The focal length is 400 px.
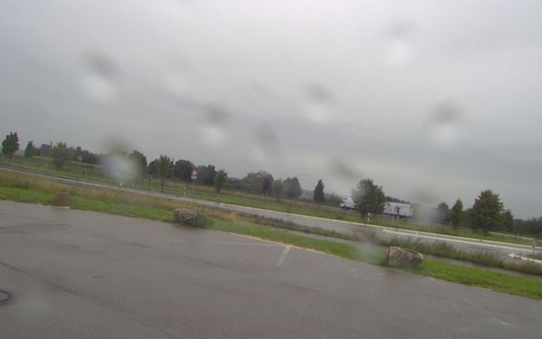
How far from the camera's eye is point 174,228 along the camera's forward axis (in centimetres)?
1141

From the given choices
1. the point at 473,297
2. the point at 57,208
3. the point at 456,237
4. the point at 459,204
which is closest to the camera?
the point at 473,297

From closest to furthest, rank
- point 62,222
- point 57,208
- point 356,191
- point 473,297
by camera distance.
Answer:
point 473,297 → point 62,222 → point 57,208 → point 356,191

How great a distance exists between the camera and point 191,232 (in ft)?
37.7

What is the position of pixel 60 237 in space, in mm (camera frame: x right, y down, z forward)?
(-4352, 1362, 8199)

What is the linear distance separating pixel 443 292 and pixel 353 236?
17290mm

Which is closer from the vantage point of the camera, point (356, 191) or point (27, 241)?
point (27, 241)

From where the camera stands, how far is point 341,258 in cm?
962

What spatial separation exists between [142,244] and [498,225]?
4914 centimetres

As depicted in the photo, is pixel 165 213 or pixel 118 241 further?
pixel 165 213

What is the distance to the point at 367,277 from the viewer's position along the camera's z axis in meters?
7.70

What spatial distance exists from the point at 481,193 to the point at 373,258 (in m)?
45.7

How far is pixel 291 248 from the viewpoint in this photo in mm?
10287

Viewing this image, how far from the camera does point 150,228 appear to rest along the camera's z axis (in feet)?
35.9

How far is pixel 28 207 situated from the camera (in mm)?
12165

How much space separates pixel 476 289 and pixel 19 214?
11019 millimetres

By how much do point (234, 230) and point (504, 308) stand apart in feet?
25.6

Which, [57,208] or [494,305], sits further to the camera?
[57,208]

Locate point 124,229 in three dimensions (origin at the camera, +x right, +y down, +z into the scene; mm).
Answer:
(-3773, 1506, 10236)

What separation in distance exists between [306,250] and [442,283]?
3495 mm

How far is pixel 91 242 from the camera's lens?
8.05 m

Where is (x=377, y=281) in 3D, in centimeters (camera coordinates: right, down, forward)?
(206, 208, 752)

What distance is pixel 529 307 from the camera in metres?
6.78
